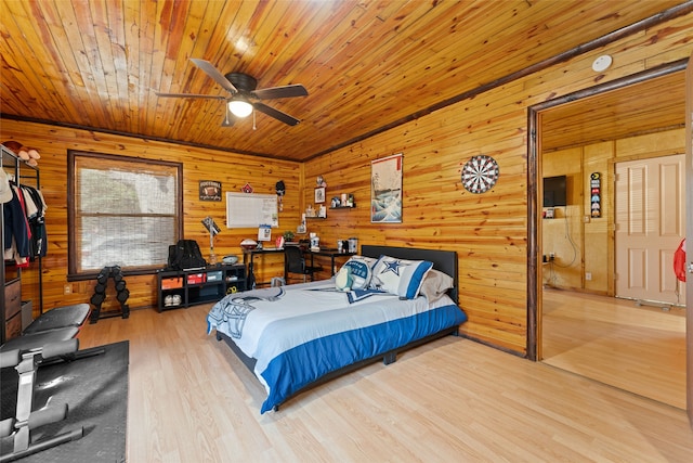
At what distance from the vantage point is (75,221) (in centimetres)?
409

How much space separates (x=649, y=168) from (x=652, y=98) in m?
1.77

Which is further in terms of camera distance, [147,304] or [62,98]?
[147,304]

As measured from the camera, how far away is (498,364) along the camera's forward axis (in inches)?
104

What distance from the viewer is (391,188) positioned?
4.12 meters

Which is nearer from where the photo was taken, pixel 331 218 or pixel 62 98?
pixel 62 98

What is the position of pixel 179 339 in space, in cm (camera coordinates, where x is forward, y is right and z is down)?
(323, -183, 118)

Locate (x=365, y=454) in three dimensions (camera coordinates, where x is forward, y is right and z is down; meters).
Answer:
(1.62, 0.10, 1.22)

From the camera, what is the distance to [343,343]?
2303mm

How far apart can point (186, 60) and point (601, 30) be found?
3247 millimetres

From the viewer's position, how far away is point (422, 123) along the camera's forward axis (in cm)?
366

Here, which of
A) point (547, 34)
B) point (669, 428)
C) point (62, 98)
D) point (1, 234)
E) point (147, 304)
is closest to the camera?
point (669, 428)

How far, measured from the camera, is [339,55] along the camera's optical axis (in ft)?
8.02

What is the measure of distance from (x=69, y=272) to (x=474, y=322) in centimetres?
522

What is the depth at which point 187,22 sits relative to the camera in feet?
6.72

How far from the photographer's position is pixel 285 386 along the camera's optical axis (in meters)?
1.94

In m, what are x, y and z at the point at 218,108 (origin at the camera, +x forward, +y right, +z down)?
(3.49, -1.52, -1.45)

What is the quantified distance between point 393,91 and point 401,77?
0.30 metres

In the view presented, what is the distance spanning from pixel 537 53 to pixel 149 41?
3.10 m

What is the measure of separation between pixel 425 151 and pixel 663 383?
9.70ft

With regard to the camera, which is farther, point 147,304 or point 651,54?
point 147,304

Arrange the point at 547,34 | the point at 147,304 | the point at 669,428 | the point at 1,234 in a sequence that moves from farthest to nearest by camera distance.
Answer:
the point at 147,304 → the point at 1,234 → the point at 547,34 → the point at 669,428

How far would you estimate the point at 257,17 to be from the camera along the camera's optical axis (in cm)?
200
